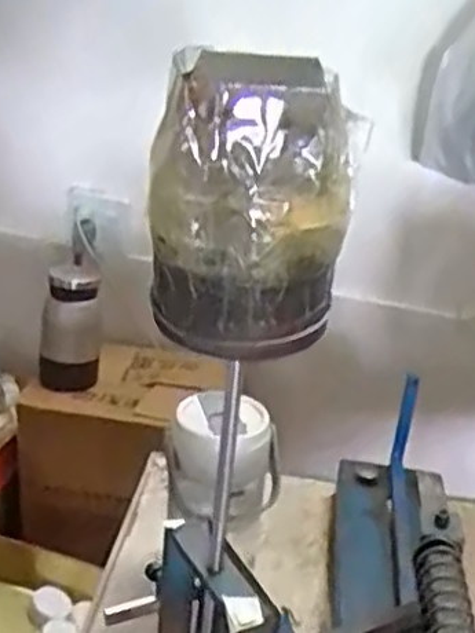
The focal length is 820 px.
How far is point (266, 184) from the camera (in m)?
0.227
